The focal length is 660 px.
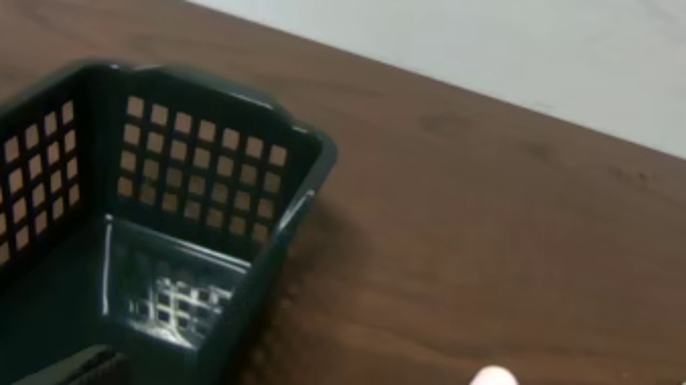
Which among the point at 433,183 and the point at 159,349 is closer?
the point at 159,349

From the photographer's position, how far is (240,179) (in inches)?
13.90

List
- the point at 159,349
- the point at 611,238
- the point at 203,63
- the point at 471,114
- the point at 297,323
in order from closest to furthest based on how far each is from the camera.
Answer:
the point at 159,349 < the point at 297,323 < the point at 611,238 < the point at 203,63 < the point at 471,114

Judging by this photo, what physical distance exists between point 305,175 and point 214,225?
67 mm

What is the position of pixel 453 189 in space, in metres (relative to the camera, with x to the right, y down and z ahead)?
(0.081, -0.002, 0.468)

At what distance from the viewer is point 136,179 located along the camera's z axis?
1.194 ft

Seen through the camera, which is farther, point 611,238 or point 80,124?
point 611,238

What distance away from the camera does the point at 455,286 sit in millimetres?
382

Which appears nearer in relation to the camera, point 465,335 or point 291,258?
point 465,335

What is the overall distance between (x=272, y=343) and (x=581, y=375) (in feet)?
0.536

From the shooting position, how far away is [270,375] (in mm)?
307

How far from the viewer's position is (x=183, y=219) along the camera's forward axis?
1.208 feet

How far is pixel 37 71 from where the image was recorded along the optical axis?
1.532 feet

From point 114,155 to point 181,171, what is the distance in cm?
3.4

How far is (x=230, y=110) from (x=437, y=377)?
16.7cm

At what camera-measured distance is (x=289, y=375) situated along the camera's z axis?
12.16 inches

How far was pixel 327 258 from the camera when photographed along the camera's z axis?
380mm

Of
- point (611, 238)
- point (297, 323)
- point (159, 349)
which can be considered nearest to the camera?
point (159, 349)

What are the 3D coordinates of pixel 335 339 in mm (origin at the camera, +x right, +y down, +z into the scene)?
(-2, 72, 331)

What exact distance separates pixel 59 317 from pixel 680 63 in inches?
20.99

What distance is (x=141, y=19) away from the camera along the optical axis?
22.80 inches

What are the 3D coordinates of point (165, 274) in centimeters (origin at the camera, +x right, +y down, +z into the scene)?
(-8.7, 4.1, 34.8)

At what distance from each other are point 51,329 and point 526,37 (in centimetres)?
44.8
